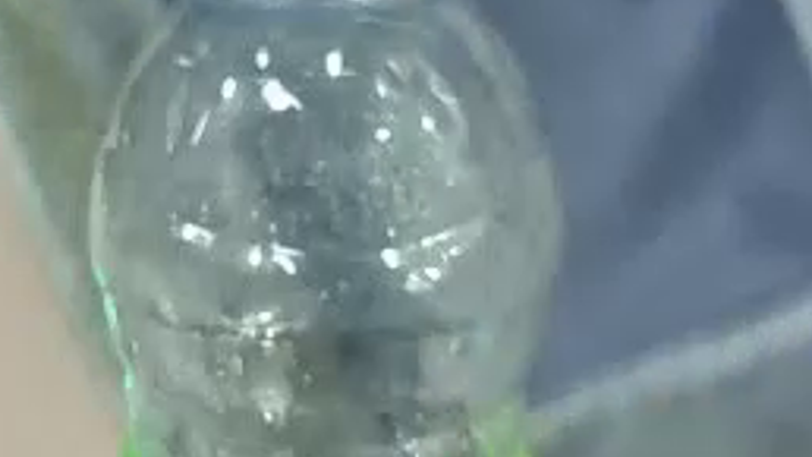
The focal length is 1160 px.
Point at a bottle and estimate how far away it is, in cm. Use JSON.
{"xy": [325, 215], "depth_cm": 9.8}
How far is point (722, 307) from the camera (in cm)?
30.9
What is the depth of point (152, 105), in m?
0.10
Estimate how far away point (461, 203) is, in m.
0.10
